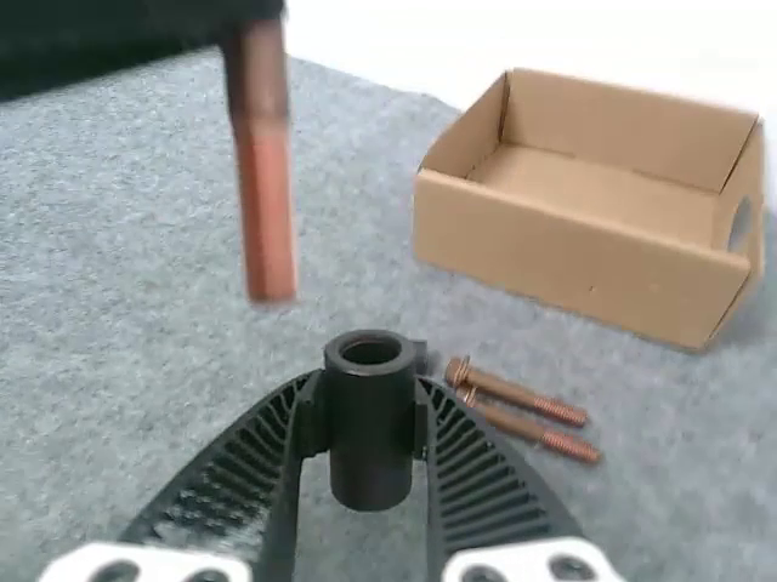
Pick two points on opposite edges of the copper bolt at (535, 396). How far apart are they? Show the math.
Real size ≈ 7.4 cm
Opposite edges: (447, 368), (586, 412)
Size in the image = √((586 − 447)² + (412 − 368)²) = 146 px
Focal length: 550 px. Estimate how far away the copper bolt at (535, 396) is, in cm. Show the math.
Distance = focal length × real size ÷ size in the image = 550 × 7.4 ÷ 146 = 27.9 cm
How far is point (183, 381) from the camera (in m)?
0.298
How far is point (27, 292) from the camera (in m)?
0.342
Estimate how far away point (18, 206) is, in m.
0.405
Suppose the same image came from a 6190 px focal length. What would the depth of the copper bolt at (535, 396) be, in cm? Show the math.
Distance = focal length × real size ÷ size in the image = 6190 × 7.4 ÷ 146 = 313.7 cm
